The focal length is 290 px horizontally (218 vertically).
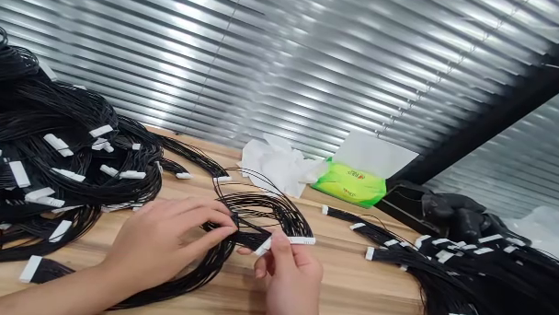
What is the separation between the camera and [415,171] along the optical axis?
74.4 centimetres

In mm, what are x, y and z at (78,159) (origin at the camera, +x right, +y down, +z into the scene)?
(-204, 0, 266)

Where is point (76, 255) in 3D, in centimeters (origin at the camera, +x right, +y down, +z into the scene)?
(-19.8, 12.3, 23.5)

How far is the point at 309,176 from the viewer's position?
0.579 meters

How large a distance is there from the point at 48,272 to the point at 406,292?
452 mm

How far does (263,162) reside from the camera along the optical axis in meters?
0.528

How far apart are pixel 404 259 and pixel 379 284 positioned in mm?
76

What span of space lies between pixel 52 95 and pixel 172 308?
31.8 cm

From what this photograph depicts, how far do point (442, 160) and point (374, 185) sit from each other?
0.210 metres

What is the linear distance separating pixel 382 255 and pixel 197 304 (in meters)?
0.318

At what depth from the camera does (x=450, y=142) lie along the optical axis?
2.352 ft

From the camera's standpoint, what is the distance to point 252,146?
0.558m

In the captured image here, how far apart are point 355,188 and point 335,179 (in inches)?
1.91

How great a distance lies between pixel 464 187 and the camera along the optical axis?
85.6cm

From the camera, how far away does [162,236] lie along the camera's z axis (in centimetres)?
21.3

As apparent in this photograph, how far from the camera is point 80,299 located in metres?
0.168

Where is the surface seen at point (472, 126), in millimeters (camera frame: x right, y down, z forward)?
(379, -73, 698)

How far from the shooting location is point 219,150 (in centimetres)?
55.5
